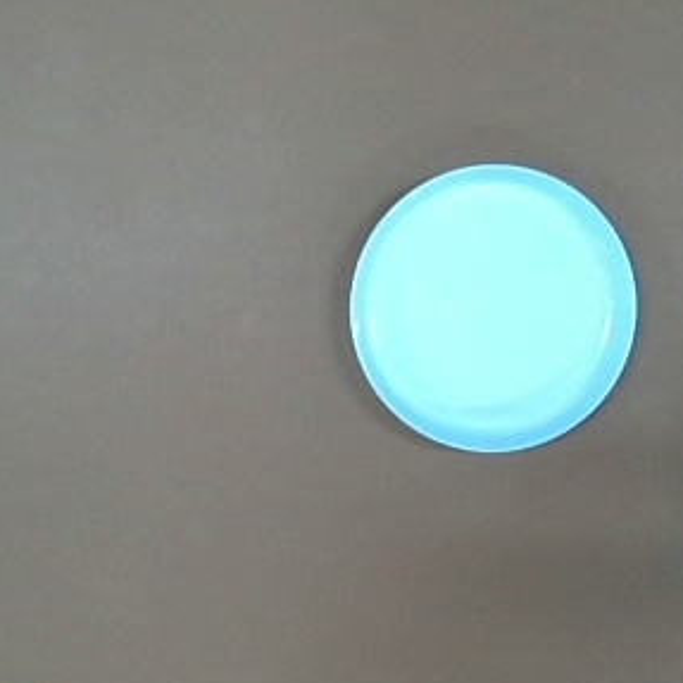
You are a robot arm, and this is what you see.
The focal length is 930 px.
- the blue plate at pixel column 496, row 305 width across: 187 millimeters
